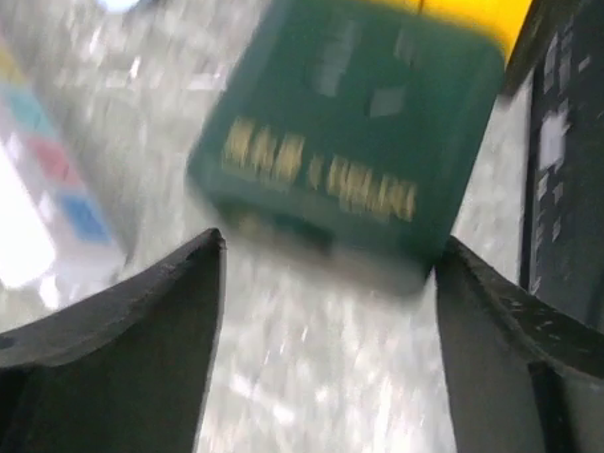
For the green cube, the width is 2.1 in.
The image puts the green cube at a depth of 4.5 in.
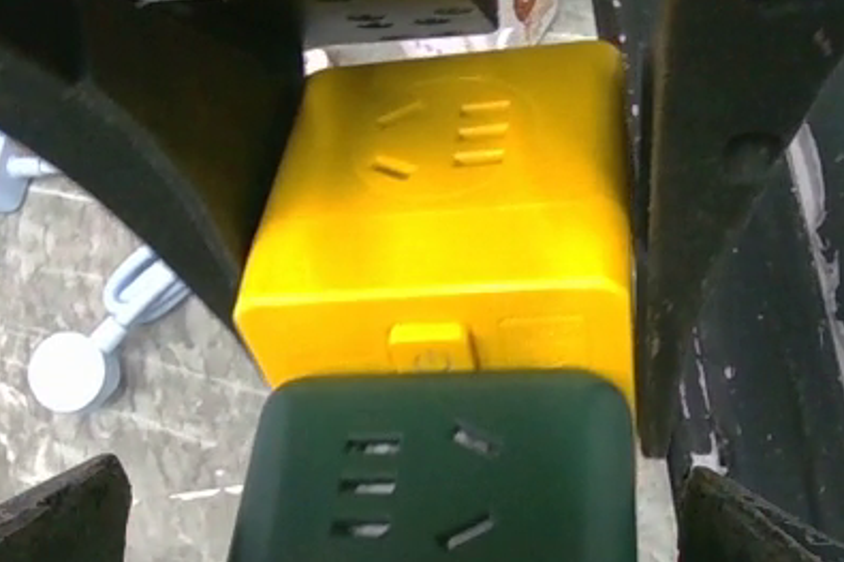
For the yellow cube, the width is 2.2 in.
The image puts the yellow cube at a depth of 5.2 in.
